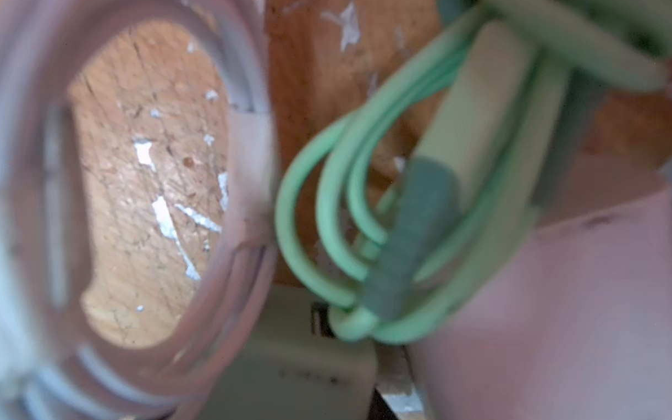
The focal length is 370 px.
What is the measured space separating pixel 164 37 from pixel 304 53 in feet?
0.103

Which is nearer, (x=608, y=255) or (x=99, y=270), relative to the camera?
(x=608, y=255)

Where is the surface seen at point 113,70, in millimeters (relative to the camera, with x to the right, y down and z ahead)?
(-51, -30, 76)

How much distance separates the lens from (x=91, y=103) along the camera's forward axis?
3.05 inches

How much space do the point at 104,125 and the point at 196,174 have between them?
24mm

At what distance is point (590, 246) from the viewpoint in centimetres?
6.8

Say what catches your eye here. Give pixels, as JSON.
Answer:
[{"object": "pink charger", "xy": [561, 359]}, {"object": "looped green cord", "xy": [378, 216]}, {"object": "pale green charger plug", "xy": [275, 388]}, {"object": "coiled pink cord", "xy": [103, 216]}]

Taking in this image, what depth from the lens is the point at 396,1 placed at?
7.8 cm

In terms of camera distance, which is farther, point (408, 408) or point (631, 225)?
point (408, 408)

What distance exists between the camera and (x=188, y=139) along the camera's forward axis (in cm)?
8.2

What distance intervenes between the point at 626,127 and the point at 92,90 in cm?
11.8

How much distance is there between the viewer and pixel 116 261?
0.091m

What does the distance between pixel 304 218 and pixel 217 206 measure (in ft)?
0.071

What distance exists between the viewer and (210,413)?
0.072m

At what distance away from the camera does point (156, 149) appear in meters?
0.082

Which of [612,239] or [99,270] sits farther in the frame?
[99,270]

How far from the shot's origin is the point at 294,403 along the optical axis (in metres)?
0.073

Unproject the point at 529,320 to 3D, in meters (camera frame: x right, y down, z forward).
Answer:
(0.032, 0.017, 0.071)
